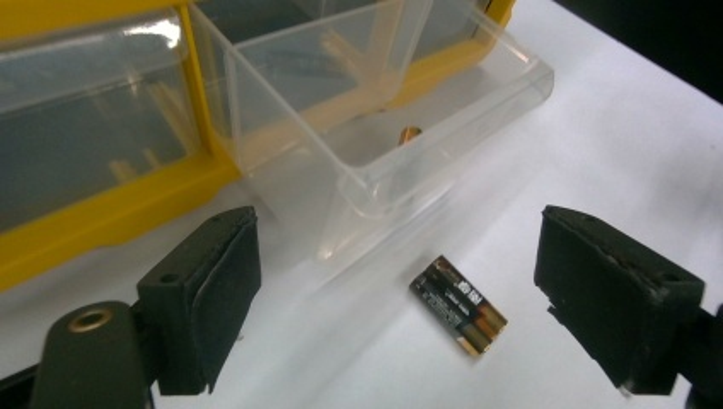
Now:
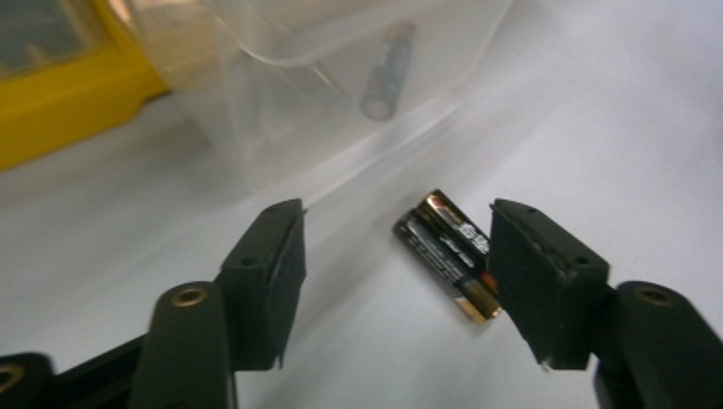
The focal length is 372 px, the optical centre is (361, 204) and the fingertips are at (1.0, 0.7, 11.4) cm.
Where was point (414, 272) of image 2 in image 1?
[426, 319]
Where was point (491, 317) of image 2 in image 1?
[483, 352]
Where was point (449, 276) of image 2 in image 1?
[452, 322]
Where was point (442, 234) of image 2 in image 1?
[446, 290]
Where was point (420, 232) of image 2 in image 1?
[430, 288]
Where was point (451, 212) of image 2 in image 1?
[452, 273]
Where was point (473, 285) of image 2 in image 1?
[469, 328]
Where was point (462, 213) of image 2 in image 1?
[460, 274]
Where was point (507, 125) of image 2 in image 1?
[490, 199]
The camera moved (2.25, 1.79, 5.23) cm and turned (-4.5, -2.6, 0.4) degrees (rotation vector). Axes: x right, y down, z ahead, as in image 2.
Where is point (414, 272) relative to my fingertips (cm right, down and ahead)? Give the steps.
In image 1: (426, 319)
Lens distortion: small
Without the rotation = (426, 319) rotated by (4.5, 2.6, -0.4) degrees = (443, 288)
Disparity in x = 443 - 414 = 29 px
Pixels from centre = 443 - 361 = 82 px
Depth = (focal length × move right - pixels from centre × move ahead) / disparity = (372 × 2.25 - 82 × 5.23) / 29 = (837 - 428.86) / 29 = 408.14 / 29 = 14.1 cm
Right of the camera = (x - centre x) × depth / focal length = (414 - 361) × 14.1 / 372 = 2.0 cm
Down from the camera = (y - centre y) × depth / focal length = (272 - 204) × 14.1 / 372 = 2.6 cm
Offset = (right, down, depth) - fingertips = (2.0, 2.6, 14.1) - (1.0, 0.7, 11.4) = (1.0, 1.9, 2.7) cm
Between the fingers? no
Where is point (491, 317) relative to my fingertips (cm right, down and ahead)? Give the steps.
In image 1: (483, 352)
Lens distortion: small
Without the rotation = (483, 352) rotated by (4.5, 2.6, -0.4) degrees = (499, 320)
Disparity in x = 499 - 491 = 8 px, too small to triangulate
Depth ≈ 13.4 cm
Right of the camera = (x - centre x) × depth / focal length = (491 - 361) × 13.4 / 372 = 4.7 cm
Down from the camera = (y - centre y) × depth / focal length = (317 - 204) × 13.4 / 372 = 4.1 cm
Offset = (right, down, depth) - fingertips = (4.7, 4.1, 13.4) - (1.0, 0.7, 11.4) = (3.7, 3.4, 2.0) cm
Between the fingers? no
